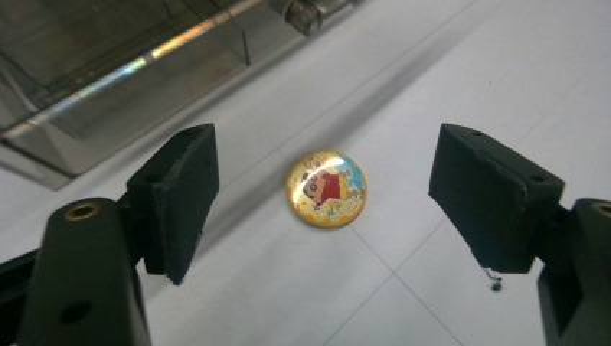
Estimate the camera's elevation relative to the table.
160 mm
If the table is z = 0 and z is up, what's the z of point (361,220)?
0 mm
